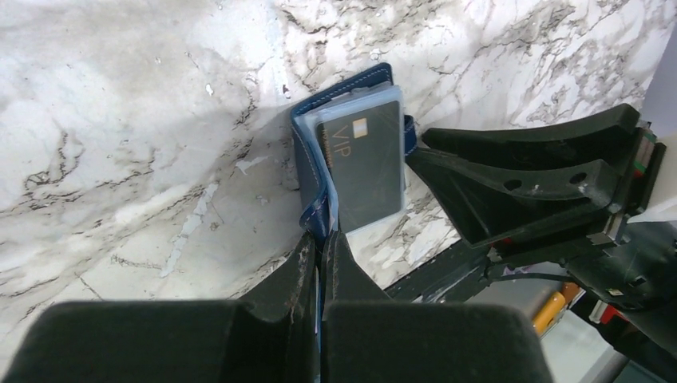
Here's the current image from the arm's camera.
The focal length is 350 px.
Out of point column 85, row 108 and point column 642, row 271, the one further from the camera is point column 642, row 271.
Taking depth into account, point column 290, row 250 and point column 336, row 264 are five inches apart.
The distance between the lens and point column 336, row 264 is four inches.
The z-distance from the camera to point column 290, row 250 is nine inches.
Straight-line distance, point column 642, row 271 to point column 148, row 98: ten inches.
From the look of it, point column 504, row 21 is ten inches from the camera.
Looking at point column 148, row 98 and point column 45, row 22, the one further back is point column 148, row 98.
